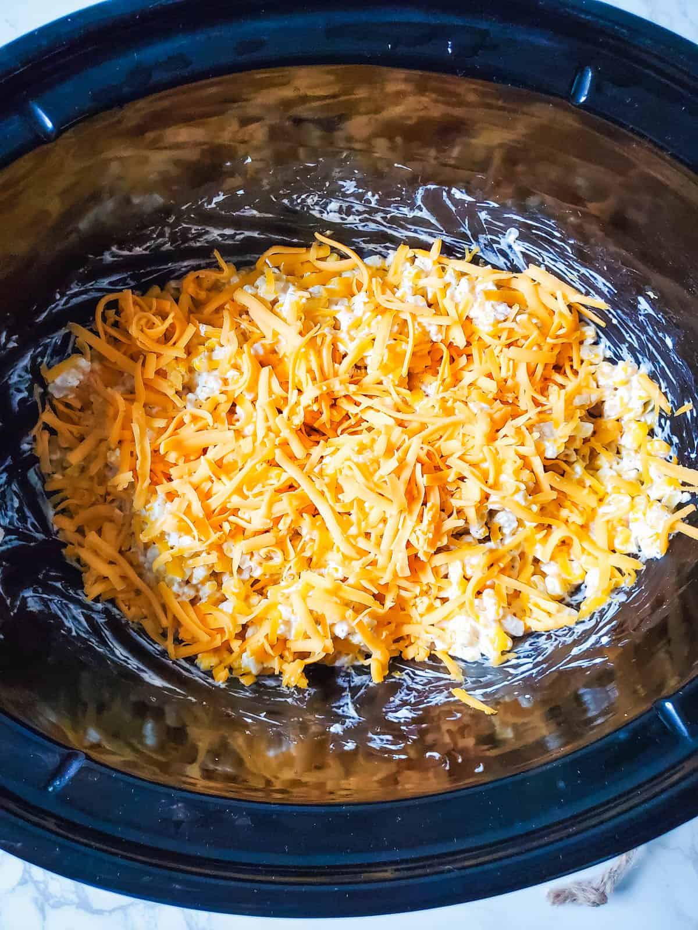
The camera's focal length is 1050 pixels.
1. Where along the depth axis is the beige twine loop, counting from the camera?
37.6 cm
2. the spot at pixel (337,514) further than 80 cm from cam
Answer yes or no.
no
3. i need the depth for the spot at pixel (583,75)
31.8 cm
